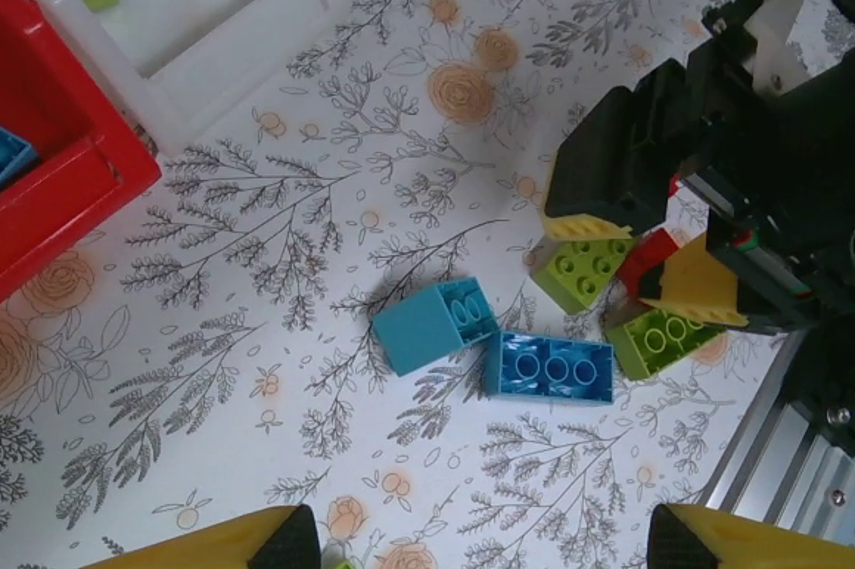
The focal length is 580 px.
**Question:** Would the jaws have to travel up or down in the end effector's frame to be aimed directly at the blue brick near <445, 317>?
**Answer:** Down

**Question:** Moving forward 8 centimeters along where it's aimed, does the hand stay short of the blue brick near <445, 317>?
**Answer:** Yes

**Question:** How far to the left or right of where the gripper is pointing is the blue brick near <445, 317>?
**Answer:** Left by 1.4 centimeters

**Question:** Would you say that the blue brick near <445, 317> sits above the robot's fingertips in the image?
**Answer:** Yes

